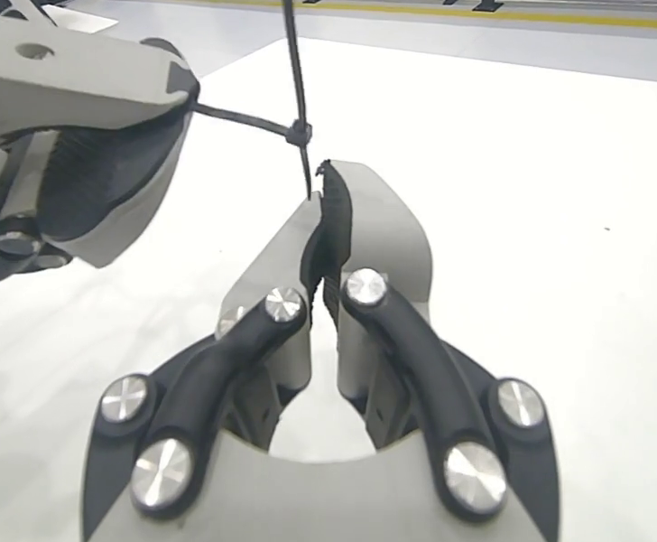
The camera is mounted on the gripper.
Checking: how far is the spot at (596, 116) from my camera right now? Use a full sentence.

The distance between the camera and the spot at (596, 116) comes out to 33.8 centimeters.

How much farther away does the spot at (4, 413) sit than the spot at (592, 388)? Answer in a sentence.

Seen from the camera, the spot at (4, 413) lies further off than the spot at (592, 388) by about 5.3 centimeters.

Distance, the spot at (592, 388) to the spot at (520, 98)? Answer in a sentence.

Measured point to point, the spot at (592, 388) and the spot at (520, 98) are 29.3 centimeters apart.

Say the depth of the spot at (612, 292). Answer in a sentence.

As far as I can tell, the spot at (612, 292) is 24.1 centimeters from the camera.

